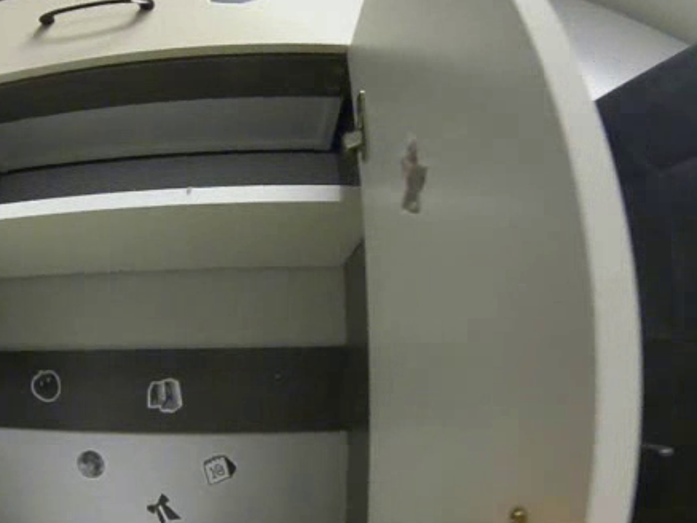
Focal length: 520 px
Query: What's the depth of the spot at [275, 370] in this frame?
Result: 62.4 centimeters, roughly.
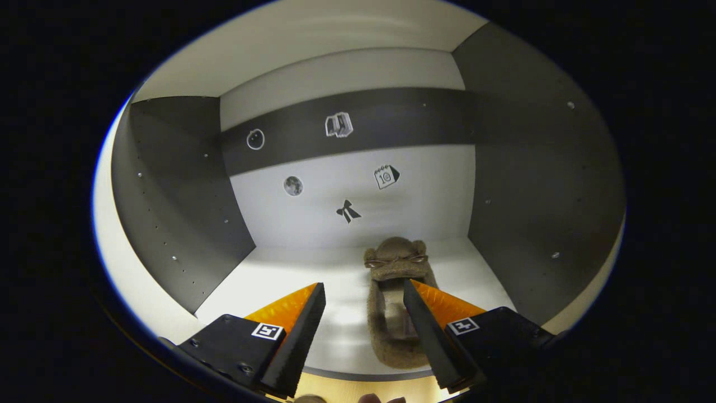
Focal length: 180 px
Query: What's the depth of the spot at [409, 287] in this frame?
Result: 13.1 centimeters, roughly.
